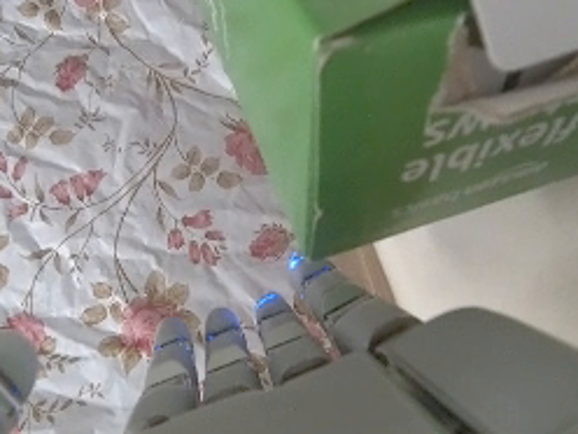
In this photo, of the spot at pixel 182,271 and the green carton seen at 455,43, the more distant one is the spot at pixel 182,271.
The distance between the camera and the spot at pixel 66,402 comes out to 452 mm.
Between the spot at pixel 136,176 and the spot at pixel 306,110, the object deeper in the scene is the spot at pixel 136,176.
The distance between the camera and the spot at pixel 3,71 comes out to 539 mm.
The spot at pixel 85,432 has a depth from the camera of 448 mm.
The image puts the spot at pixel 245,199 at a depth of 538 mm.
